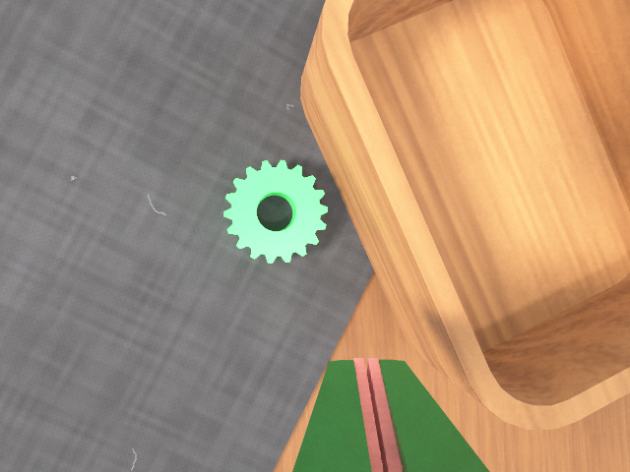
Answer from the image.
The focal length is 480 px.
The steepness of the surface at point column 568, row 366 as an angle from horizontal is 90 degrees.
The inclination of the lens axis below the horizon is 83 degrees.
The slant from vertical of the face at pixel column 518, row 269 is 90 degrees.
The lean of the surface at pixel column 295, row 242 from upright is 90 degrees.
